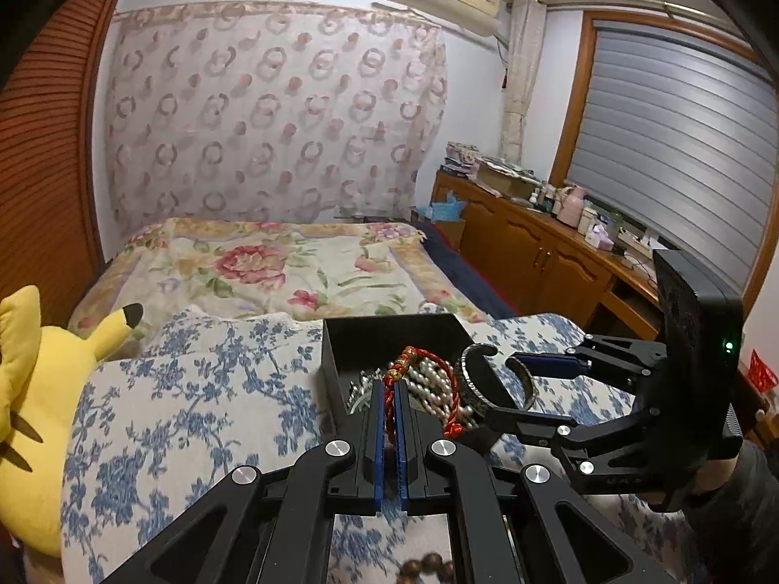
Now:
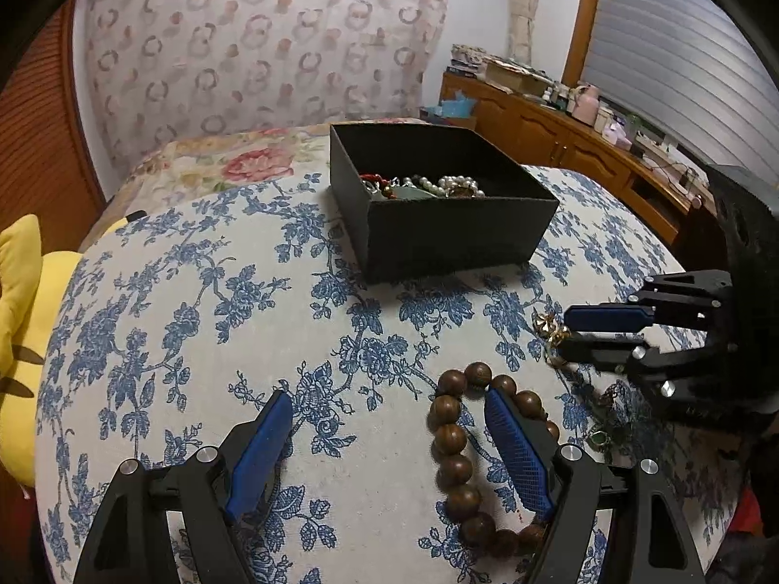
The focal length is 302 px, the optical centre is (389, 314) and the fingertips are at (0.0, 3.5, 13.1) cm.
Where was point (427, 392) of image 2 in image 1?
[393, 571]
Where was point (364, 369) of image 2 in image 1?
[348, 554]
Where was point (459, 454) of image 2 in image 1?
out of view
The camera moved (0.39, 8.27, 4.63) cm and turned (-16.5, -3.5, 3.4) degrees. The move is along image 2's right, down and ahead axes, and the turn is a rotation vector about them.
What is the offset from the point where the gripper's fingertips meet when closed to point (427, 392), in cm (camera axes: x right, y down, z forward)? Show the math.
In image 1: (393, 571)
Lens distortion: too large to triangulate
Depth by eye ≈ 13.9 cm
Right of the camera = (x - centre x) * depth / focal length = (427 - 389) * 13.9 / 302 = 1.7 cm
Down from the camera = (y - centre y) * depth / focal length = (392 - 314) * 13.9 / 302 = 3.6 cm
From the fingertips = (right, down, depth) - fingertips = (1.7, 3.6, 13.9) - (0.0, 3.5, 13.1) = (1.7, 0.1, 0.8) cm
Is that point where the fingertips would close? maybe
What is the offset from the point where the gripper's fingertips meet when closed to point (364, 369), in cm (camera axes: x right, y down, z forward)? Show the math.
In image 1: (348, 554)
Lens distortion: too large to triangulate
Depth by eye ≈ 14.3 cm
Right of the camera = (x - centre x) * depth / focal length = (364 - 389) * 14.3 / 302 = -1.2 cm
Down from the camera = (y - centre y) * depth / focal length = (369 - 314) * 14.3 / 302 = 2.6 cm
From the fingertips = (right, down, depth) - fingertips = (-1.2, 2.6, 14.3) - (0.0, 3.5, 13.1) = (-1.2, -0.9, 1.2) cm
Is that point where the fingertips would close? maybe
